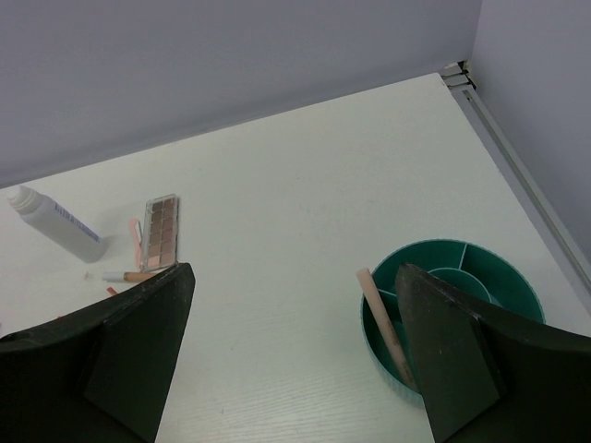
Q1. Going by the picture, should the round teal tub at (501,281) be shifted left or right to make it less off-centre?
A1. Left.

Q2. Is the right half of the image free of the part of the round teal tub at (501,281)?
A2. No.

